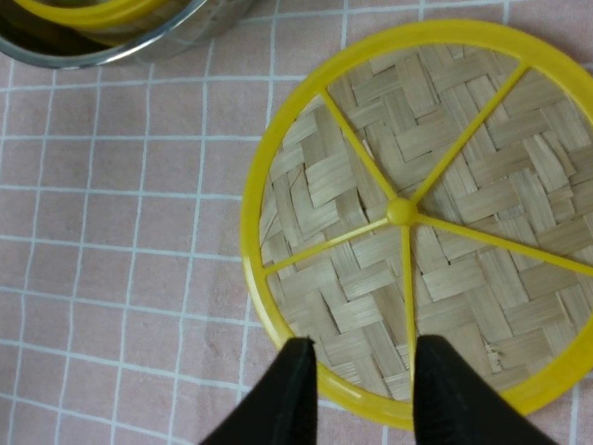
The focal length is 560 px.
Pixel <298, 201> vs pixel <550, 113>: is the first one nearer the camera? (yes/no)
No
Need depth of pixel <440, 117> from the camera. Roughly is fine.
12 inches
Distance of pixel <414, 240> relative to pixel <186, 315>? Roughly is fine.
7 inches
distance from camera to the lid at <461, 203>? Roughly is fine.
11 inches
